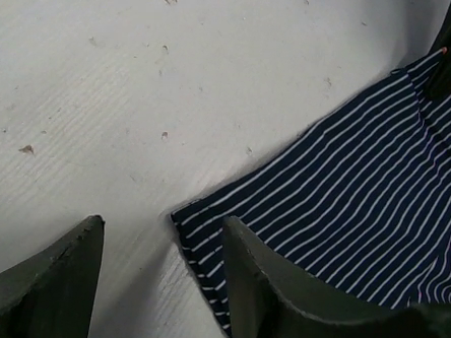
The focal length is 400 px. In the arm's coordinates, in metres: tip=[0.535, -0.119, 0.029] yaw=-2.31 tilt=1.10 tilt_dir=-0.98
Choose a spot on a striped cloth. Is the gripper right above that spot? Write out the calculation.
Striped cloth: at (382, 205)
Going straight down, the gripper lands at: (147, 224)
Offset right in the picture: about 0.144 m
Offset up in the picture: about 0.013 m
Picture right, in the arm's axes = (cos(yaw), sin(yaw)) = (cos(-2.31), sin(-2.31)) = (-0.674, -0.739)
Picture up, in the arm's axes = (-sin(yaw), cos(yaw)) = (0.739, -0.674)
Move = offset right * picture right + offset up * picture up = 0.144 * (-0.674, -0.739) + 0.013 * (0.739, -0.674) = (-0.087, -0.115) m
Goal = tip + move = (0.535, -0.119) + (-0.087, -0.115) = (0.448, -0.234) m
Length of the move = sqrt((-0.087)^2 + (-0.115)^2) = 0.144 m
Lined up (within 0.02 m)? 0.144 >= 0.02, so no
